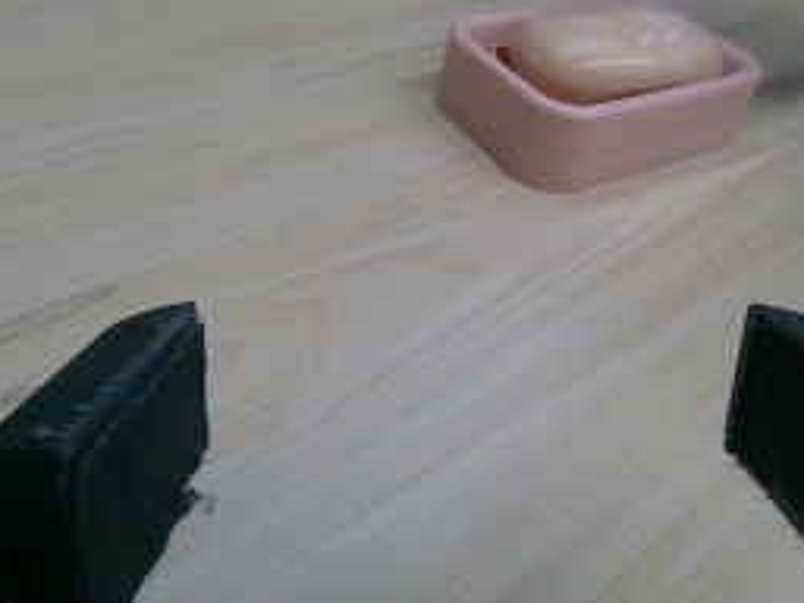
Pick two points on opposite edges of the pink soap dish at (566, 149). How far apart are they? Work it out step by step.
Real span ~ 13.0 cm
Edge pixels: (442, 80), (736, 133)
Span in the image = sqrt((736 - 442)**2 + (133 - 80)**2) = 299 px
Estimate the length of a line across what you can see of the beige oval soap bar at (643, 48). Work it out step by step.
Real span ~ 8.8 cm
Edge pixels: (514, 61), (717, 42)
Span in the image = sqrt((717 - 514)**2 + (61 - 42)**2) = 204 px
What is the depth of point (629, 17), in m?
0.282
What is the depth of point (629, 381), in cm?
20.5
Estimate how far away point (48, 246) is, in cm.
21.6
